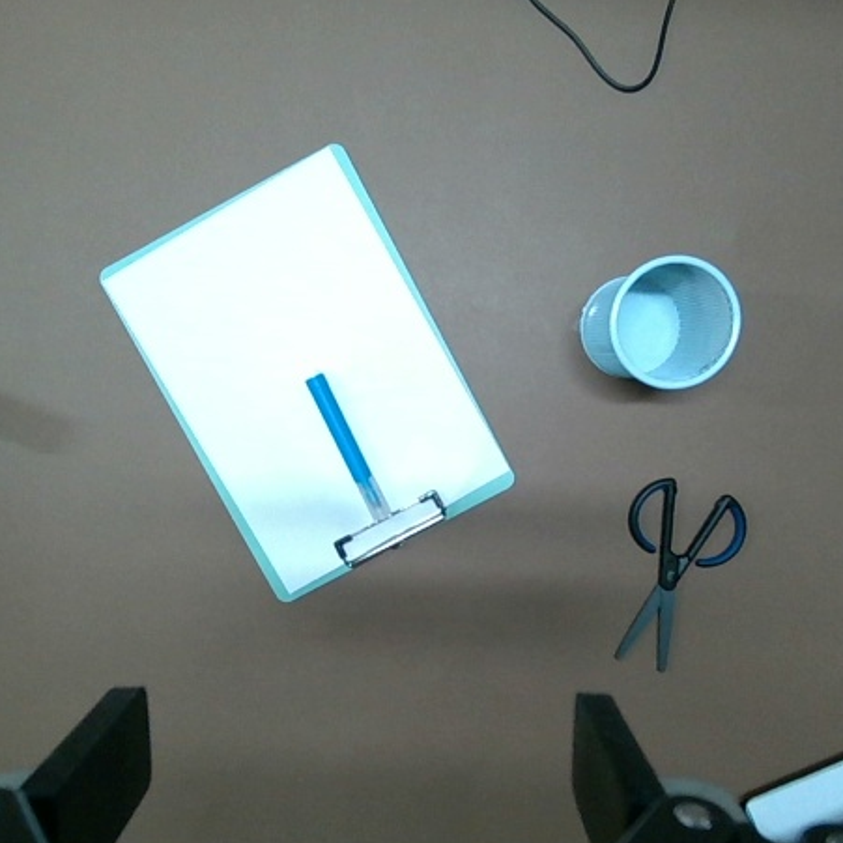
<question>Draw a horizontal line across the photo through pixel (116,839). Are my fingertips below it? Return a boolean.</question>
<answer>false</answer>
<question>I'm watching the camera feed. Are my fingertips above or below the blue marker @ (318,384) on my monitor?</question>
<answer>below</answer>
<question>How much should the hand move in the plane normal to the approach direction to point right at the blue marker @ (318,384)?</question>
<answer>left 6.2 cm, then up 6.2 cm</answer>
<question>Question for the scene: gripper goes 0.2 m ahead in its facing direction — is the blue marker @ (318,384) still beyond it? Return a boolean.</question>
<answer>true</answer>
